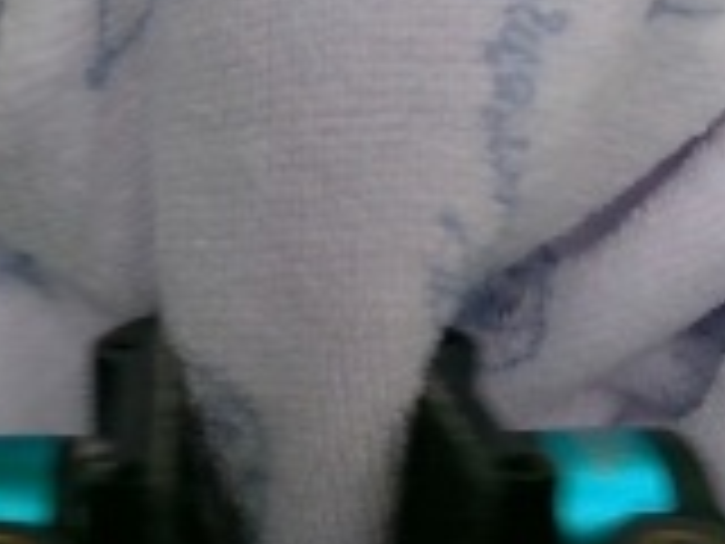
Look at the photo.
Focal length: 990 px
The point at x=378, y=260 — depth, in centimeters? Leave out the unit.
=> 8.6
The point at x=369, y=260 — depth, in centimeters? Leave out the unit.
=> 8.6
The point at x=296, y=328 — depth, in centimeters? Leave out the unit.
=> 8.6
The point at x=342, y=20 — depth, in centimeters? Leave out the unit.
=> 8.4
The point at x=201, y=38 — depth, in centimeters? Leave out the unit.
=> 8.6
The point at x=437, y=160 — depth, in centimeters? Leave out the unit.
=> 8.7
